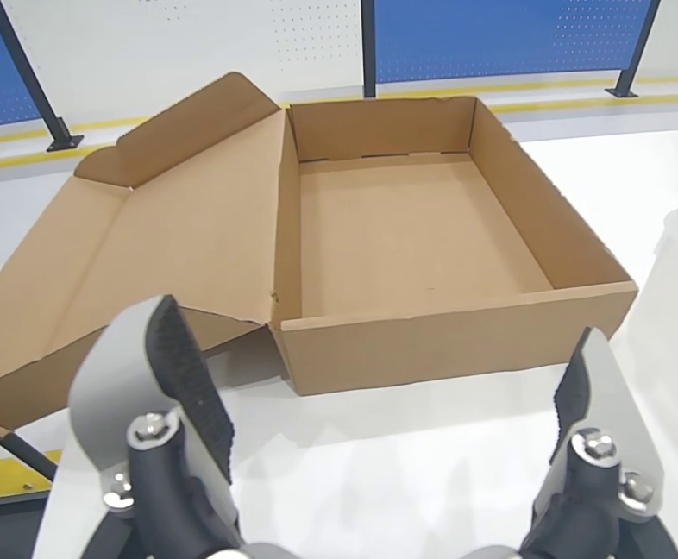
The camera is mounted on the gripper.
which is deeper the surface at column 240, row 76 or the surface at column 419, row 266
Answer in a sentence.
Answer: The more distant is the surface at column 240, row 76.
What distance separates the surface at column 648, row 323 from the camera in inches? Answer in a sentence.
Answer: The depth is 10.1 inches.
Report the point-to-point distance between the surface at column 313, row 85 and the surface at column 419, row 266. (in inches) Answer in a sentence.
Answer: I'd say 72.6 inches.
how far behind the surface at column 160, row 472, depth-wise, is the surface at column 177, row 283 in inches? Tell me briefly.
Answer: Estimated 9.4 inches.
